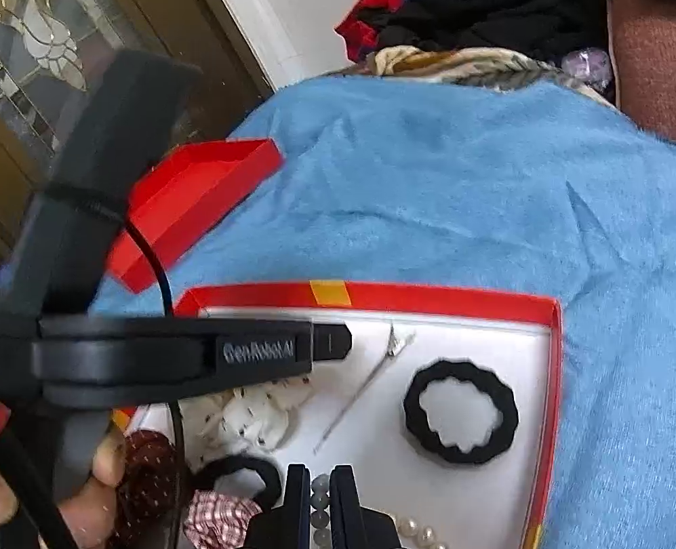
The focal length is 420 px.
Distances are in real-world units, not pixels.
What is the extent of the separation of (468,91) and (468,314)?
0.317m

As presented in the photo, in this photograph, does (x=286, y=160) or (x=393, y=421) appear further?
(x=286, y=160)

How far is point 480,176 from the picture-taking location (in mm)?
332

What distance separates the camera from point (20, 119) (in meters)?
0.622

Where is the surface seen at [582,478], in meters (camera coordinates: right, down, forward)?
(0.113, 0.084, 0.148)

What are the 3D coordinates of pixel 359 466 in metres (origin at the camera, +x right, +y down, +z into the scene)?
(0.011, 0.091, 0.183)

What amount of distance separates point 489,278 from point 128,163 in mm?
219

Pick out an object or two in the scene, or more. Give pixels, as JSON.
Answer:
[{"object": "pearl strand", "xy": [422, 541]}]

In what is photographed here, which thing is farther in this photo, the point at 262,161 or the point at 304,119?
the point at 304,119

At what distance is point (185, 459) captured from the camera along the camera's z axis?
0.646 feet

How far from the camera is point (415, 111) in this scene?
0.428 metres

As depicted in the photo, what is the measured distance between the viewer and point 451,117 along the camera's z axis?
402 mm

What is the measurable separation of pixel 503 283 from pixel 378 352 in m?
0.091

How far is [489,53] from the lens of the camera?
1.421ft

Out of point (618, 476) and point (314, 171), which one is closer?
point (618, 476)

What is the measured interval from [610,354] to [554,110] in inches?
11.05

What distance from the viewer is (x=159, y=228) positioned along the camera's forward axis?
1.617 ft

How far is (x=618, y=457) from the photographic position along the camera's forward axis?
5.78 inches
